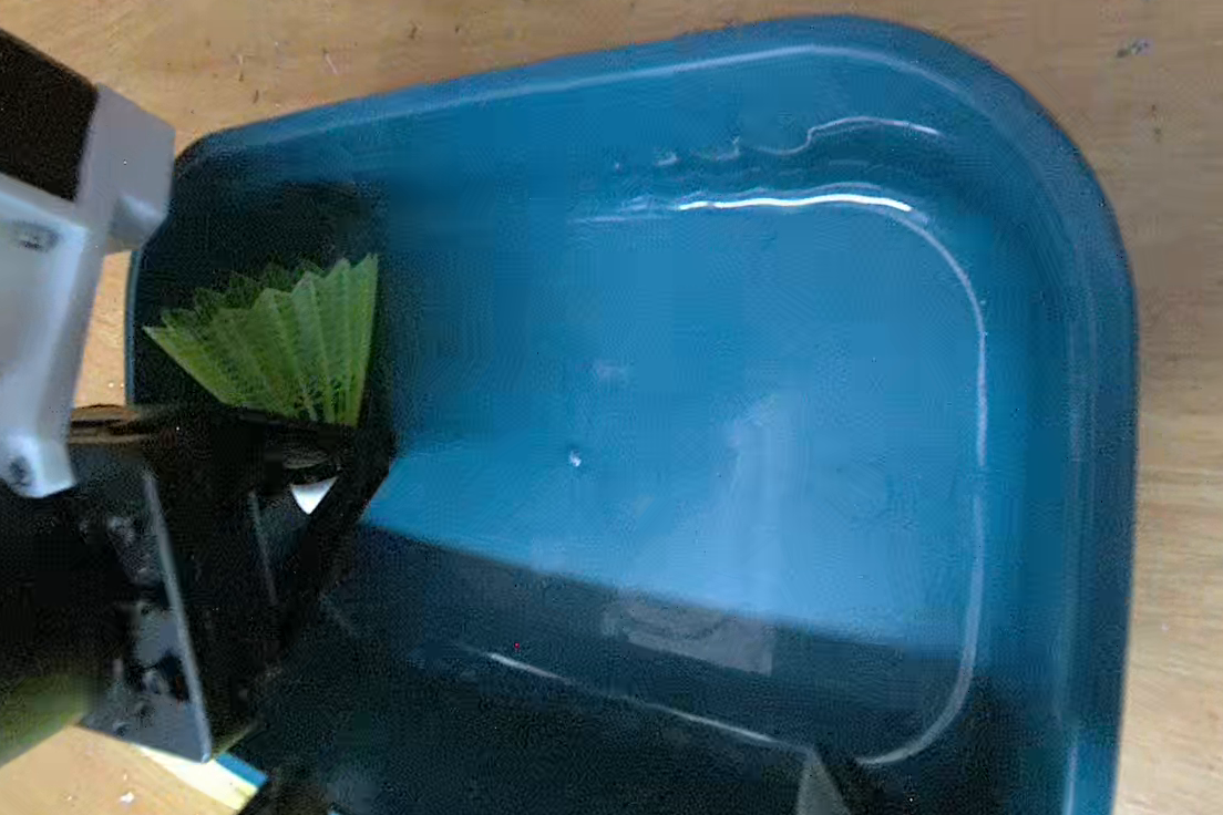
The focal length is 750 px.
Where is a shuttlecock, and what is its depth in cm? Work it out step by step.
Location: (268, 340)
Edge pixels: (162, 323), (371, 340)
Size in the image = sqrt((371 - 162)**2 + (340 - 323)**2) = 210 px
Actual size ~ 5.9 cm
Distance = focal length * actual size / size in the image = 750 * 5.9 / 210 = 21.1 cm
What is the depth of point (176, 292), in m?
0.230
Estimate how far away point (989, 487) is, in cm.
15.7
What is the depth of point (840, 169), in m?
0.166
